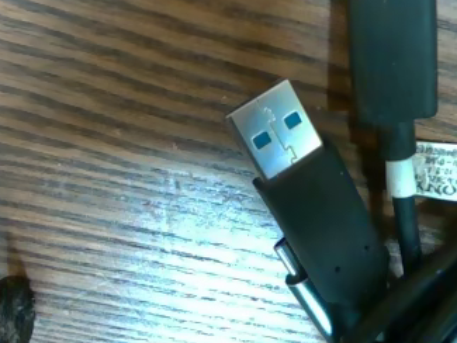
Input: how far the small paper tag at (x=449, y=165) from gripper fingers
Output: 5 cm
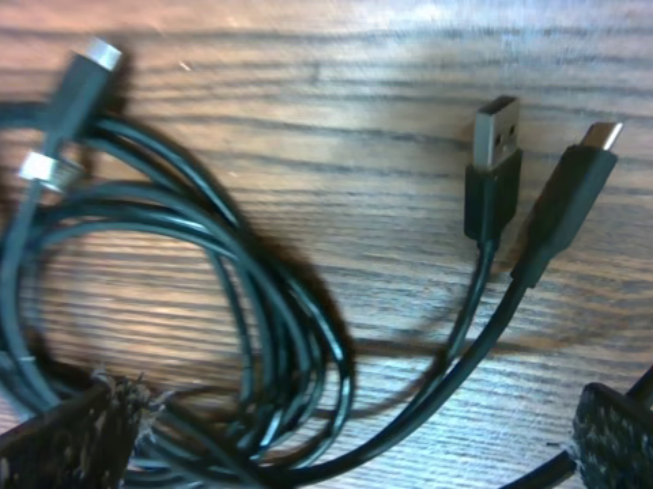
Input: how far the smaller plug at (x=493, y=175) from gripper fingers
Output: 6 cm
